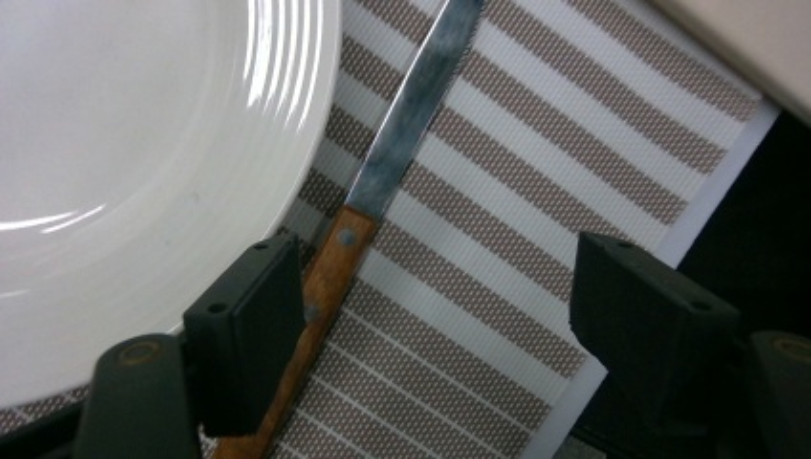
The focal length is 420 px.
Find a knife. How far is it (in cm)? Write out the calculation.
Pixel: (431, 71)
Edge pixels: (334, 220), (371, 240)
Apparent size = sqrt((371 - 334)**2 + (240 - 220)**2) = 42 px
Physical size ~ 1.5 cm
Depth = focal length * physical size / apparent size = 420 * 1.5 / 42 = 15.0 cm
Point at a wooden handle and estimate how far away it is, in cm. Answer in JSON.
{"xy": [339, 257], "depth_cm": 14.6}
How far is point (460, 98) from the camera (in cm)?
15.6
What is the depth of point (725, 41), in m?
0.156
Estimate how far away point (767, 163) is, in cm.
16.4
